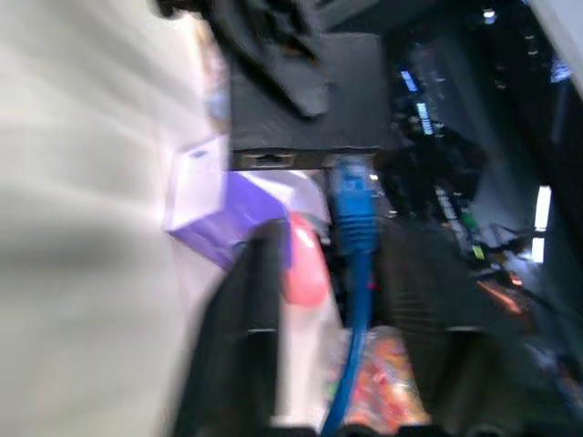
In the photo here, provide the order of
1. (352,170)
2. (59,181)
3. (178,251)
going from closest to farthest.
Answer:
(352,170), (59,181), (178,251)

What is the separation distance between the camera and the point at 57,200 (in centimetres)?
22.9

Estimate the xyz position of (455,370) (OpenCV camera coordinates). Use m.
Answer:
(0.031, 0.028, 0.064)

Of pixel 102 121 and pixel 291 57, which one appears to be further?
pixel 102 121

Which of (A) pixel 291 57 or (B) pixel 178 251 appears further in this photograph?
(B) pixel 178 251

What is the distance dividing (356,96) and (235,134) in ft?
0.16

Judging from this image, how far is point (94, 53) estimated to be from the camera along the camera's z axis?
320 mm

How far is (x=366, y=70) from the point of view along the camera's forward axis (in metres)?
0.14

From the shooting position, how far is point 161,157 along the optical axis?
35.6cm

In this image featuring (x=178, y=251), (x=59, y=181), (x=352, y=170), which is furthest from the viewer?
(x=178, y=251)

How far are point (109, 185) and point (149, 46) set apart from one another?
218 millimetres

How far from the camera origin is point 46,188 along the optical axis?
225 millimetres

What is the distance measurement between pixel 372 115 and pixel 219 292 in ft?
0.29

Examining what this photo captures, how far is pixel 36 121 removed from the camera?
0.24 metres

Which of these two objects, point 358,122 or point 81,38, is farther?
point 81,38

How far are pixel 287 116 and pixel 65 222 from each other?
17.9 cm

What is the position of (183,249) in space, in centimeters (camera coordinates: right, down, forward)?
(-9.6, 3.0, 33.4)

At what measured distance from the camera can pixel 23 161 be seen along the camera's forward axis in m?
0.22

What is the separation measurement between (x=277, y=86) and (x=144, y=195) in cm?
22.3

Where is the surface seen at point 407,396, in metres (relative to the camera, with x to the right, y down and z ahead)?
(0.133, 0.198, 0.394)

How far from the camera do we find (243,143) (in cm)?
12.1

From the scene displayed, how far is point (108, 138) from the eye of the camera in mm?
298

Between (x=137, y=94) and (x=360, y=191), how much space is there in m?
0.32
